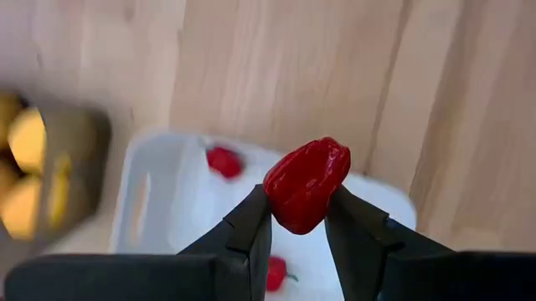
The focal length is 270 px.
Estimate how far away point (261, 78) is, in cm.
24.7
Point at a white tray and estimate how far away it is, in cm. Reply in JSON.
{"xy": [170, 209], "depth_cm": 26.4}
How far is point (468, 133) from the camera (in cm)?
24.7
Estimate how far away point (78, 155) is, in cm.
22.6
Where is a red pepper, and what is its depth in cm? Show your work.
Location: (306, 176)
Edge pixels: (278, 222), (330, 138)
Apparent size = sqrt((330 - 278)**2 + (222 - 138)**2) = 99 px
True size ~ 3.6 cm
Depth = focal length * true size / apparent size = 270 * 3.6 / 99 = 9.8 cm
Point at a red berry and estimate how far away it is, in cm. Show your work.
Location: (224, 160)
Edge pixels: (206, 153), (241, 170)
Apparent size = sqrt((241 - 206)**2 + (170 - 153)**2) = 39 px
True size ~ 3.5 cm
Depth = focal length * true size / apparent size = 270 * 3.5 / 39 = 24.2 cm
